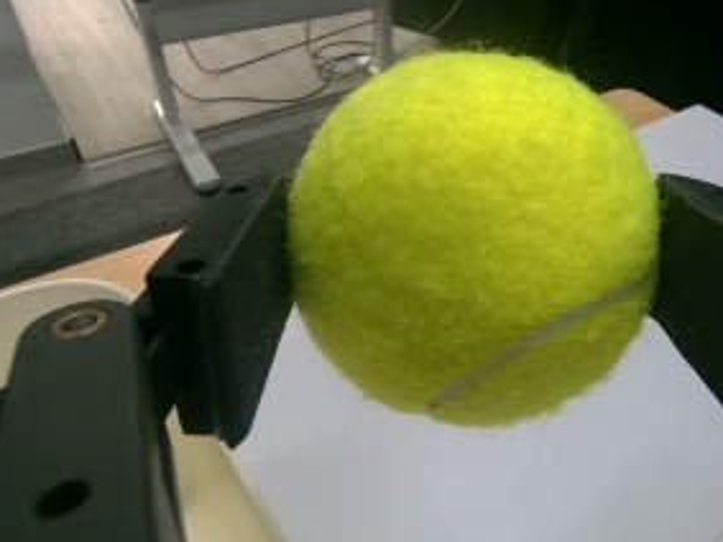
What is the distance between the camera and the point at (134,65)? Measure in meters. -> 2.19
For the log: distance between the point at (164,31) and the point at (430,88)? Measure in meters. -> 1.77
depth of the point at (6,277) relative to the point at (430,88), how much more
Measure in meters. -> 1.30
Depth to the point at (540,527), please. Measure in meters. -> 0.27
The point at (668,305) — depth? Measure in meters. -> 0.10
